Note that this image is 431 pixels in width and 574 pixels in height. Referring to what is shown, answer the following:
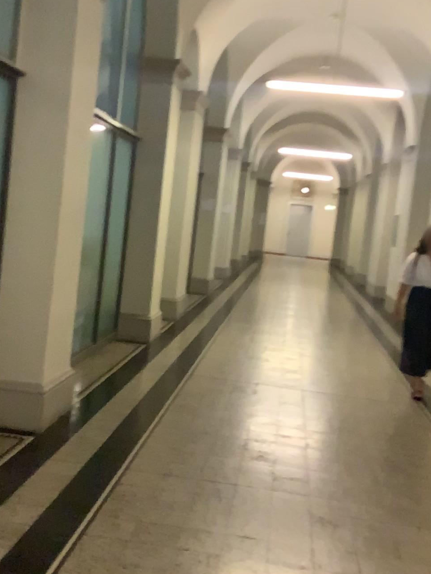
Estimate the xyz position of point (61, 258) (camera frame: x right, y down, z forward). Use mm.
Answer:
(-971, -179, 4466)

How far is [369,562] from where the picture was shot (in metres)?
3.11

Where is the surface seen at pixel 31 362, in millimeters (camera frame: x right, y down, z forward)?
(-1147, 470, 4452)

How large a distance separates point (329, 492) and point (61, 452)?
1496mm

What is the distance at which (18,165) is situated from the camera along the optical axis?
14.2 feet

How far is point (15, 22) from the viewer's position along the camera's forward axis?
424 cm

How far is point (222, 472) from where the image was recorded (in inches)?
158

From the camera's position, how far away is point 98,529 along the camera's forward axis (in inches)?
125

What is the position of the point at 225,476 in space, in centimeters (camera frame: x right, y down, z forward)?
(6, 105, 398)

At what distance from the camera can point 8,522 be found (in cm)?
316

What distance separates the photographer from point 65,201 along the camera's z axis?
4385 mm

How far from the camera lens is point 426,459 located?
14.8 ft

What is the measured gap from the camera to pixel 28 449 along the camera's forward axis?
4077 millimetres
